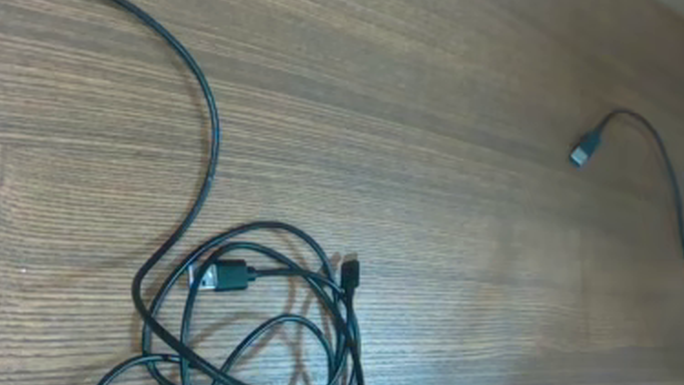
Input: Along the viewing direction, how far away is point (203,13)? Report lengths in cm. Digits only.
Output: 31.0
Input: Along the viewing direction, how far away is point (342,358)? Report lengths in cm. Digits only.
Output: 31.9
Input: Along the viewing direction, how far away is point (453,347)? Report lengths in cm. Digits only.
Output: 38.1
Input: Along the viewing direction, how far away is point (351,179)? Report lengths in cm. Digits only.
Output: 35.4
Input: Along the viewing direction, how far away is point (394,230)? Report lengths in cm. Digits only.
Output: 36.9
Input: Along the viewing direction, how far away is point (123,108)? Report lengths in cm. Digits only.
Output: 27.0
